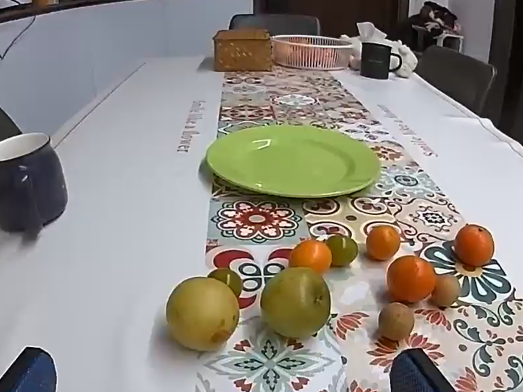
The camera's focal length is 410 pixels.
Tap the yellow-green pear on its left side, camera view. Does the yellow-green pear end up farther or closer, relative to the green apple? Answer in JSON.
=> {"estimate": "closer"}
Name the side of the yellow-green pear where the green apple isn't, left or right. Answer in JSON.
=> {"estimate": "left"}
